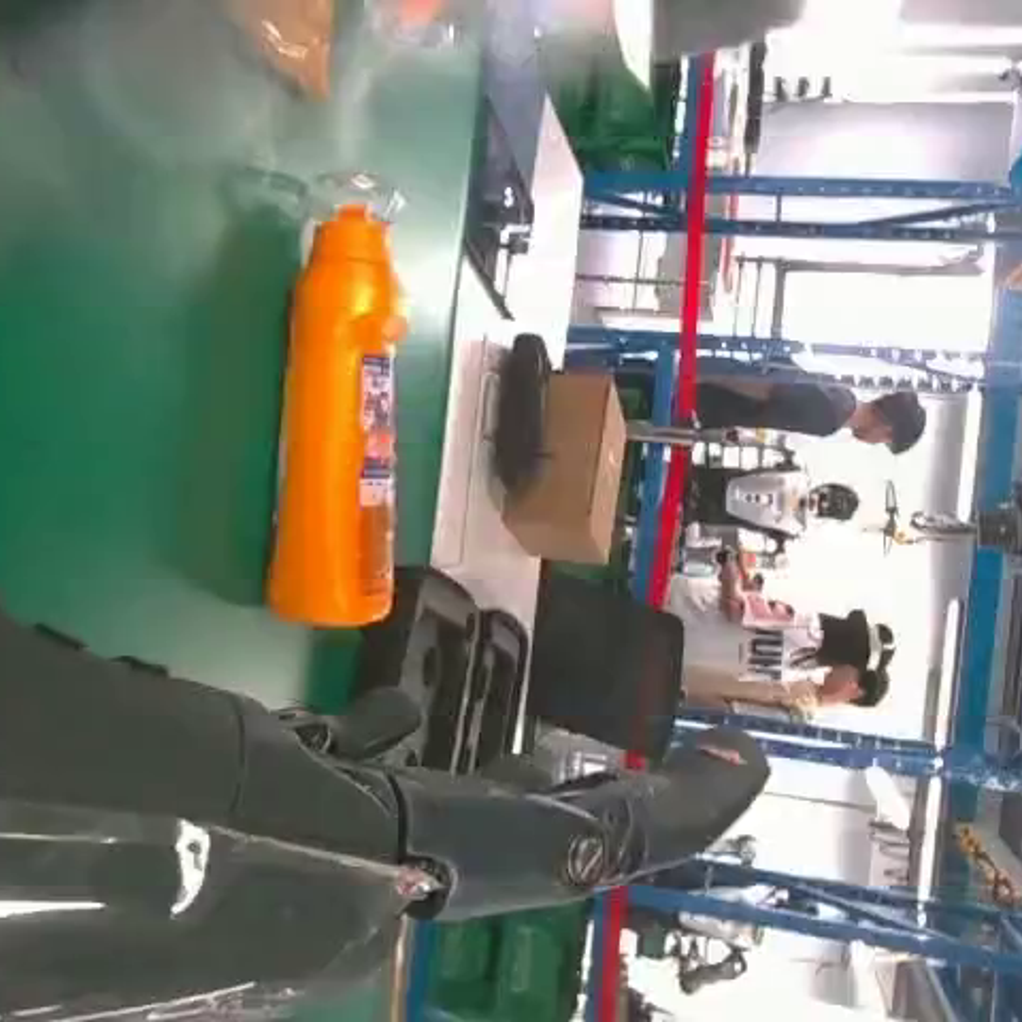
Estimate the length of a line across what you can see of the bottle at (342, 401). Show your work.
Actual span ≈ 7.0 cm
Edges: (286, 397), (394, 406)
Span in pixels = √((394 - 286)² + (406 - 397)²) = 108 px
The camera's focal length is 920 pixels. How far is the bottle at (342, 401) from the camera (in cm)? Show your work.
Depth = focal length × actual span / span in pixels = 920 × 7.0 / 108 = 59.6 cm
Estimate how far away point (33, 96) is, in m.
0.375
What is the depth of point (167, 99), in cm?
46.1
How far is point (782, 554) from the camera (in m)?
3.871
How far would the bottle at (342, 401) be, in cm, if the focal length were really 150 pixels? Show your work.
Depth = focal length × actual span / span in pixels = 150 × 7.0 / 108 = 9.7 cm
